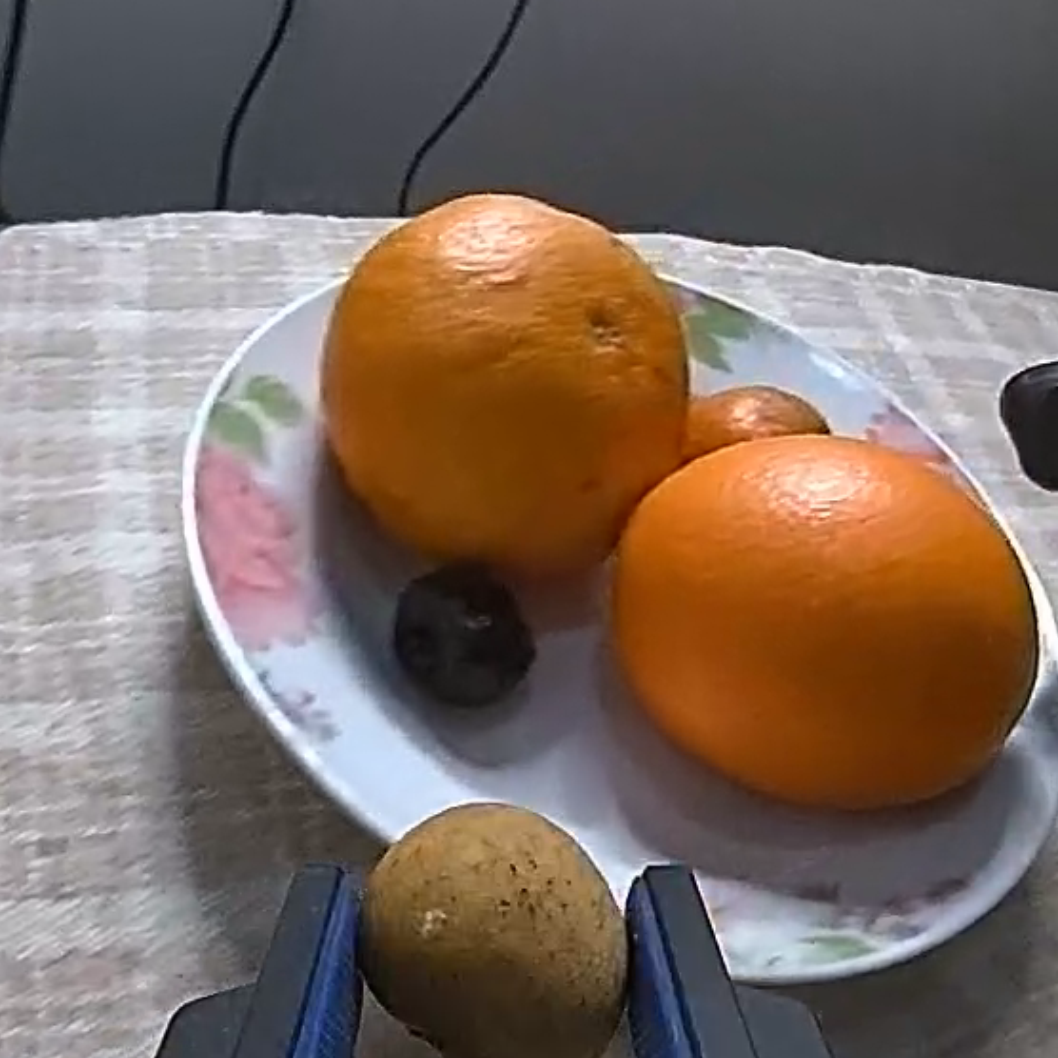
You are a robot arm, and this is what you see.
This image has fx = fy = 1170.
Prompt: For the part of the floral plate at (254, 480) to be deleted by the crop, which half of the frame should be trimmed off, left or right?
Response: Left.

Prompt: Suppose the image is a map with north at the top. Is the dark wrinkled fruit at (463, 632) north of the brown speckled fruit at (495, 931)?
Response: Yes.

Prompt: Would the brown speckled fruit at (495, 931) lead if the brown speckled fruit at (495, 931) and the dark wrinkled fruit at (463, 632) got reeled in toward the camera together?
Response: Yes.

